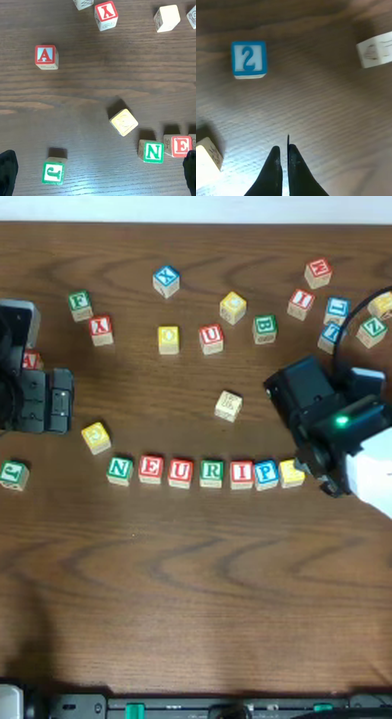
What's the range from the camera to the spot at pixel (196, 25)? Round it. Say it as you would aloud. Seventeen centimetres.
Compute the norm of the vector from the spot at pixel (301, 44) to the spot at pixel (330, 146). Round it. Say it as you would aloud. Twelve centimetres.
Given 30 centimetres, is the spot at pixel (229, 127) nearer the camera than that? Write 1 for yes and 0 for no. 1
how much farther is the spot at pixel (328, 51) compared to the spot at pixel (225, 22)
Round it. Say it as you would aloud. Three centimetres.
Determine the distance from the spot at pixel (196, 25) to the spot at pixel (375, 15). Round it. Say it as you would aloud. Twenty-one centimetres.
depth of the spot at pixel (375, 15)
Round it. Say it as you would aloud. Twenty-two centimetres.
